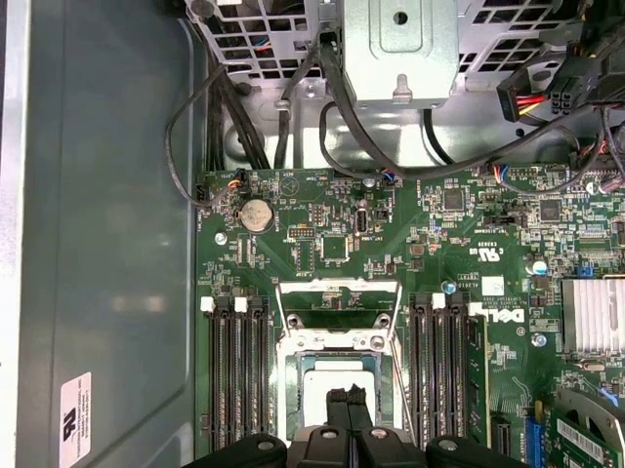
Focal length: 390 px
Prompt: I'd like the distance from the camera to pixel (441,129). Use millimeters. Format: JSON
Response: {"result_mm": 255}

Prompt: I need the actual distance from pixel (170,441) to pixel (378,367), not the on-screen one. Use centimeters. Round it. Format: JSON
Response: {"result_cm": 13}

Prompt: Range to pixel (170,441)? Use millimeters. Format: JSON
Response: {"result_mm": 217}

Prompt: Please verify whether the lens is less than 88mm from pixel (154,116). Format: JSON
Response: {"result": false}

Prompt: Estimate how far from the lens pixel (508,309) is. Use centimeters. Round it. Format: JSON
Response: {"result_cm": 23}

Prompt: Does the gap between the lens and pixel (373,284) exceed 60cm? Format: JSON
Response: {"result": false}

